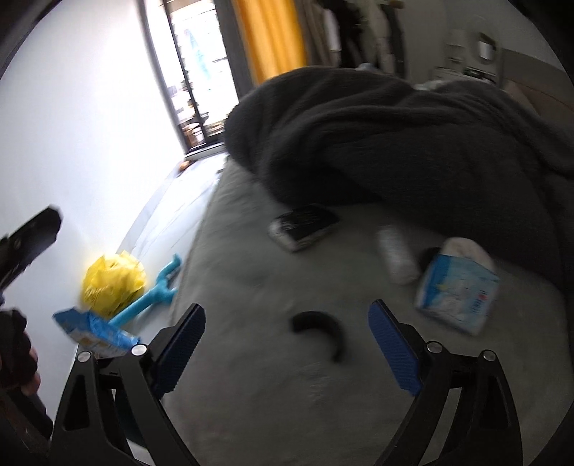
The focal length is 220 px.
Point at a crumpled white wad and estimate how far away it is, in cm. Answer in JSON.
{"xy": [396, 258], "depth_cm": 18.4}
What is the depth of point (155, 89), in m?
1.432
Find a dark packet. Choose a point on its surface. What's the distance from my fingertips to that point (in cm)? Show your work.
Where the fingertips would meet: pixel (288, 302), depth ≈ 12.9 cm
Dark packet: pixel (305, 226), depth ≈ 25.0 cm
Ahead = object depth - fingertip depth = 25.0 - 12.9 = 12.1 cm
Right of the fingertips ≈ 2.1 cm
Down from the fingertips ≈ -5.4 cm
Total distance = √(ahead² + right² + down²) = √(12.1² + 2.1² + (-5.4)²) = 13.4 cm
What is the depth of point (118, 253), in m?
1.005
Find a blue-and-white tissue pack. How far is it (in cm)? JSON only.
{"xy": [459, 290], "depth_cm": 13.6}
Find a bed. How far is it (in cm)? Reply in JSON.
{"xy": [250, 412], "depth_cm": 12.6}
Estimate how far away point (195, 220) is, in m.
1.186
